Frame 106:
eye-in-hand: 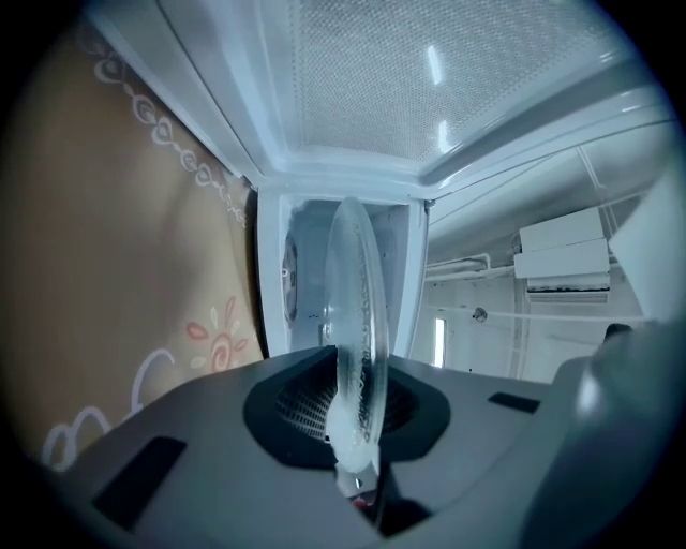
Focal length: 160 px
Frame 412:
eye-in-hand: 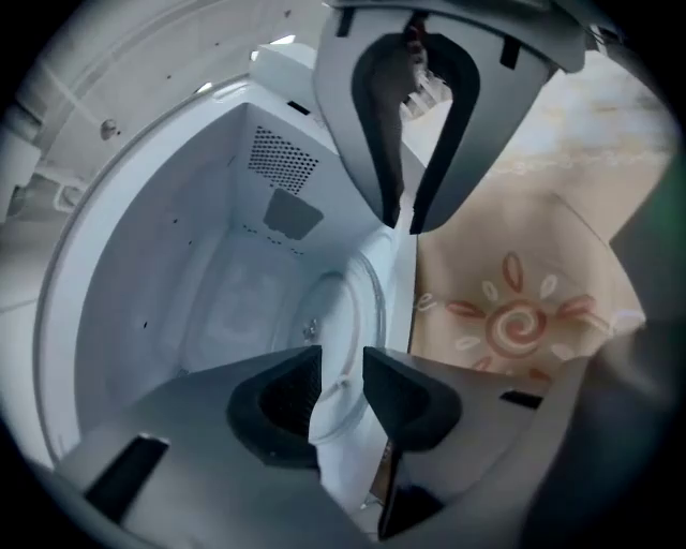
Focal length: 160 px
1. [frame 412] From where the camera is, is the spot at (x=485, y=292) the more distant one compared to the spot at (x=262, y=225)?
no
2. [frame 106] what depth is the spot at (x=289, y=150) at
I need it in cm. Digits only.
10.9
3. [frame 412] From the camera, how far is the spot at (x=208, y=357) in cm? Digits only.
21.8
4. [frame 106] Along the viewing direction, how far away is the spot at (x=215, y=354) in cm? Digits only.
11.7
